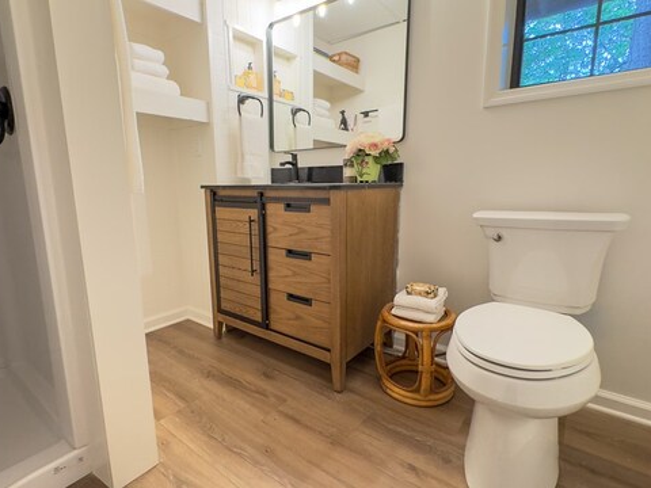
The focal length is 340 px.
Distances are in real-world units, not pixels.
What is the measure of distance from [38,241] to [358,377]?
4.46 feet

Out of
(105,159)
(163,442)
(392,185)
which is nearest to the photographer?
(105,159)

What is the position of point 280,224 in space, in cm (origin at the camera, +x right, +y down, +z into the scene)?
(-21, -9, 154)

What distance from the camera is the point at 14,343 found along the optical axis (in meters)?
1.41

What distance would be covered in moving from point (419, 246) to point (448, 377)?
62 centimetres

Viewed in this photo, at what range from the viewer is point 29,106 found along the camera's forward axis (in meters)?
0.85

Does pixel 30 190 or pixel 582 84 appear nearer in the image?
pixel 30 190

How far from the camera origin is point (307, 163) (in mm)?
2049

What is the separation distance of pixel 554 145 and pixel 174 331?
2.18m

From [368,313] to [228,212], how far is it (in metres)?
0.87

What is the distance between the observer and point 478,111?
151cm

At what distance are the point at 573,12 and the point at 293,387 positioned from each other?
1.89 metres

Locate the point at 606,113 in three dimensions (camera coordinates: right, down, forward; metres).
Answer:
(1.01, -0.47, 1.29)

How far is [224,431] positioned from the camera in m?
1.24

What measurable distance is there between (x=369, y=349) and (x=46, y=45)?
1.77 m

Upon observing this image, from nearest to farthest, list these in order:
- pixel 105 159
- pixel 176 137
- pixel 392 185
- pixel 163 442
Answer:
pixel 105 159 < pixel 163 442 < pixel 392 185 < pixel 176 137

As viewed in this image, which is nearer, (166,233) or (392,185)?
(392,185)

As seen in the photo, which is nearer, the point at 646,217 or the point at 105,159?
the point at 105,159

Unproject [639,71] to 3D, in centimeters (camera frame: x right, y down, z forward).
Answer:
(107, -59, 123)

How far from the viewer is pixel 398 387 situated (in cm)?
148

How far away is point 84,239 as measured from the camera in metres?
0.86

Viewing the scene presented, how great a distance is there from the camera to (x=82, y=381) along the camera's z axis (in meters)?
1.00

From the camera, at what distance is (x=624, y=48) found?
4.24ft
